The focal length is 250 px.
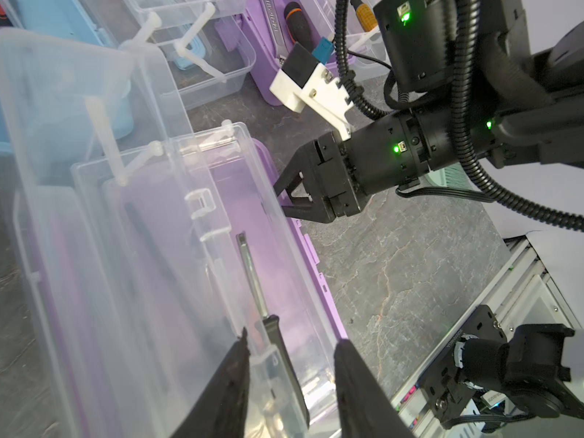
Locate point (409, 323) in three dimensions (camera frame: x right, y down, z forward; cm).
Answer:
(17.9, 15.1, 38.4)

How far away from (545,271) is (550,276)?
0.042 ft

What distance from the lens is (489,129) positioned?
6.20 inches

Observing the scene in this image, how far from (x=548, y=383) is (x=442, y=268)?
0.191 metres

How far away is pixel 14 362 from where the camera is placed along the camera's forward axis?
0.706 ft

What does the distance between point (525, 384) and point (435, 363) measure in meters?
0.101

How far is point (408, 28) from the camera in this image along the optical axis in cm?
14.5

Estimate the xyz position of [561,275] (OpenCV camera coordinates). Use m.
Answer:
(0.571, 0.111, 0.537)

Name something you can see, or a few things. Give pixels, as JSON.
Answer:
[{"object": "black-handled screwdriver", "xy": [284, 364]}]

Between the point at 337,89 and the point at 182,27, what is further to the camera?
the point at 182,27

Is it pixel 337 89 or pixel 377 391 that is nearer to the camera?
pixel 377 391

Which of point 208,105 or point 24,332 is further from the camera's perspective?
point 208,105

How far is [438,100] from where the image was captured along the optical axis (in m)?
0.172

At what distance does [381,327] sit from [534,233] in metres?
0.444

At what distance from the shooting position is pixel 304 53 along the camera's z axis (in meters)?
0.213

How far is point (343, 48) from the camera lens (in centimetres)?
17.5

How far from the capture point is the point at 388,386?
0.345 m

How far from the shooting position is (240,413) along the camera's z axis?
3.09 inches
